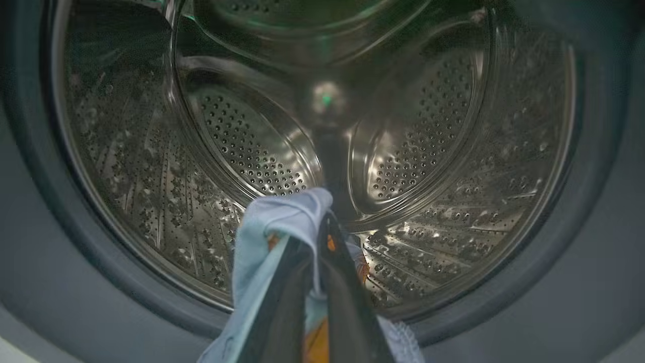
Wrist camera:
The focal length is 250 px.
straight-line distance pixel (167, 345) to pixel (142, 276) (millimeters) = 60
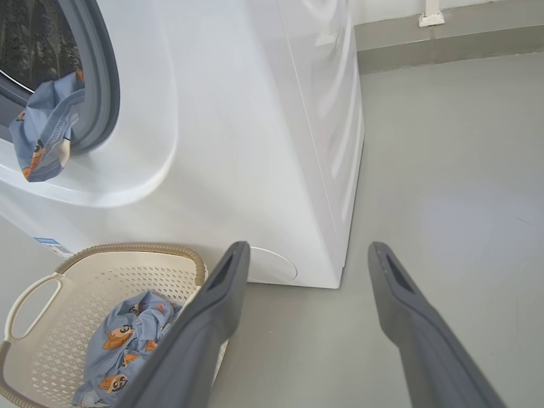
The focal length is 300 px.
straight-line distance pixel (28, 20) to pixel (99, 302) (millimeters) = 474
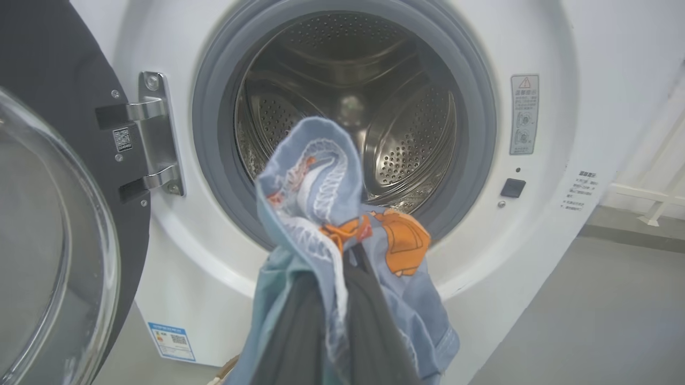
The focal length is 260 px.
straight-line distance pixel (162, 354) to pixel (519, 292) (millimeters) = 614
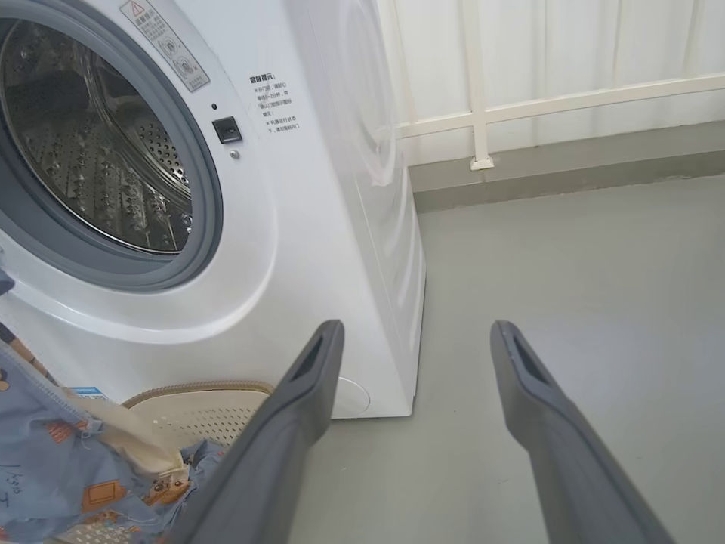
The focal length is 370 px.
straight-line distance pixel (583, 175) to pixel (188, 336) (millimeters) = 1027
